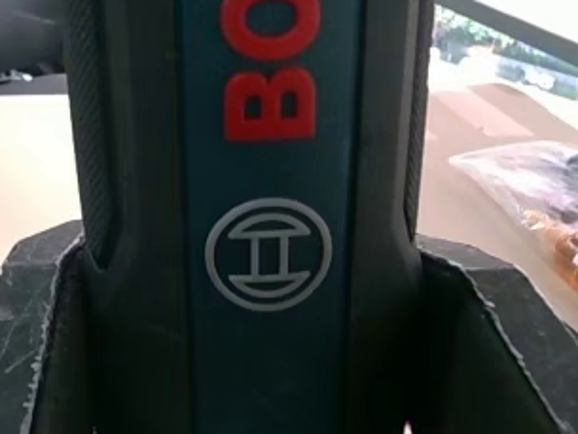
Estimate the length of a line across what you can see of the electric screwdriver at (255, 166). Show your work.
True size ≈ 3.2 cm
Edge pixels: (78, 166), (417, 166)
Apparent size = 417 − 78 = 339 px
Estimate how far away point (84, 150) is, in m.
0.070
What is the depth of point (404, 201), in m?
0.071
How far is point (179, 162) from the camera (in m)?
0.065
